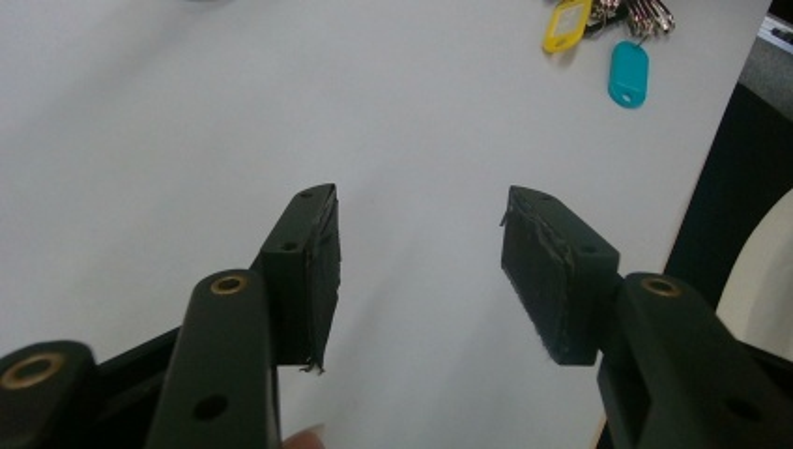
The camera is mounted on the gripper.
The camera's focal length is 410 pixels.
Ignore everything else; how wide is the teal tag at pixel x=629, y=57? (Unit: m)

0.021 meters

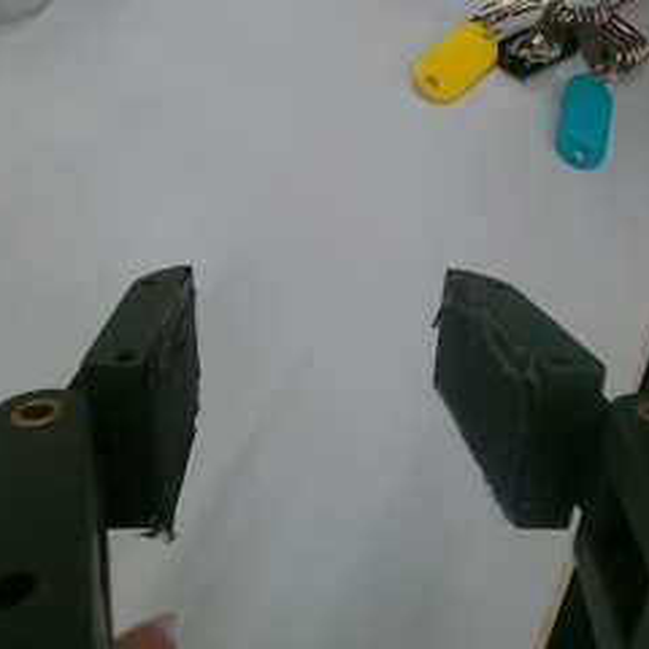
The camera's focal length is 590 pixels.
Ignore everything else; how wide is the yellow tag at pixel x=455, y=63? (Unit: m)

0.022 meters

